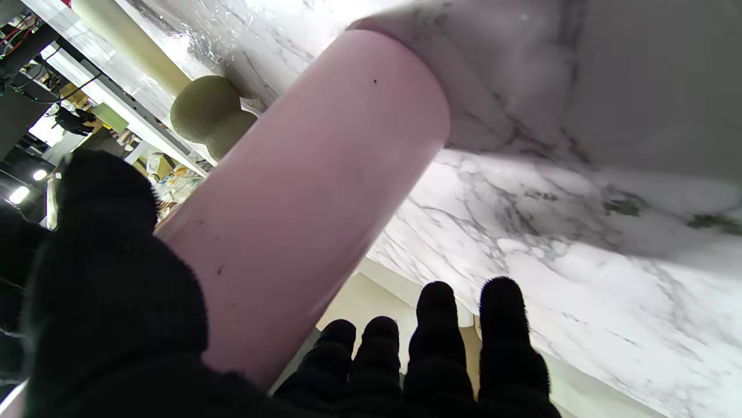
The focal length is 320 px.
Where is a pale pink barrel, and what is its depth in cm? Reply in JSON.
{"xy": [274, 230], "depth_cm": 9.0}
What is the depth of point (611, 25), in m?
0.073
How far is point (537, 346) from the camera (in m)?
0.342
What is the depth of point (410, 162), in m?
0.118
